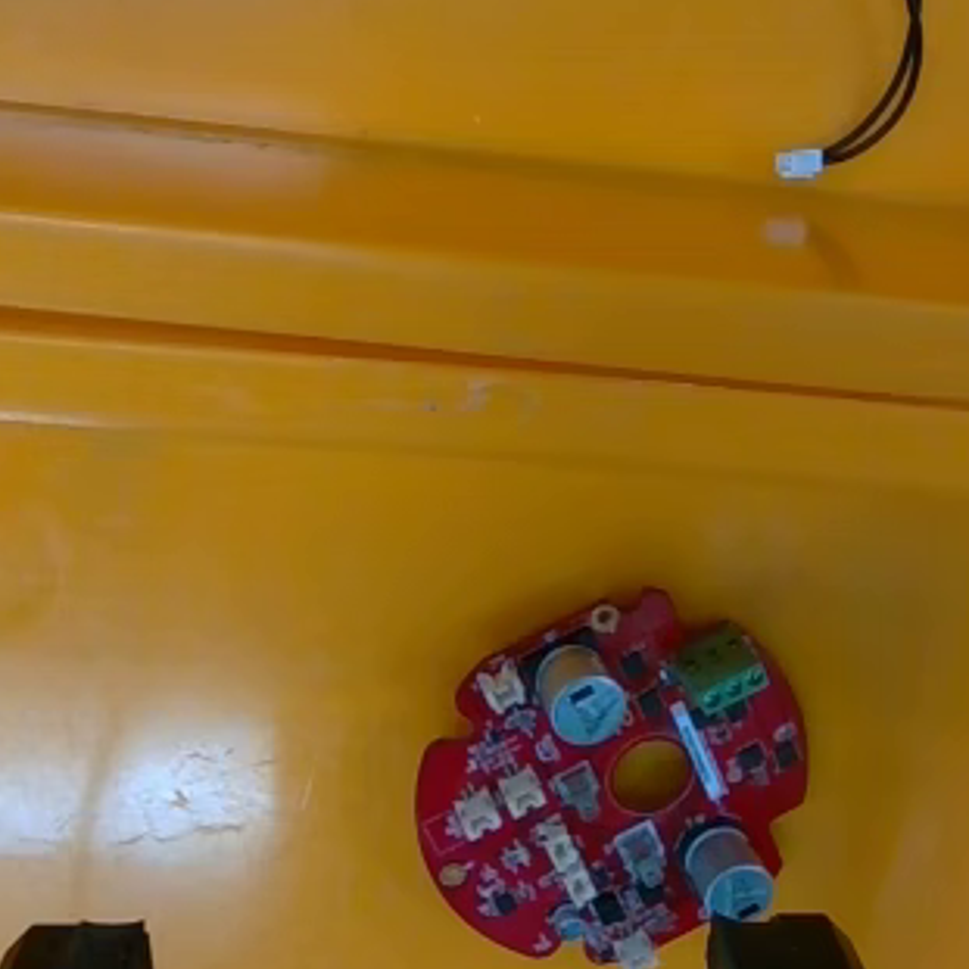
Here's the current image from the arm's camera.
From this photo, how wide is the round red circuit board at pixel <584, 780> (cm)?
9.0 cm

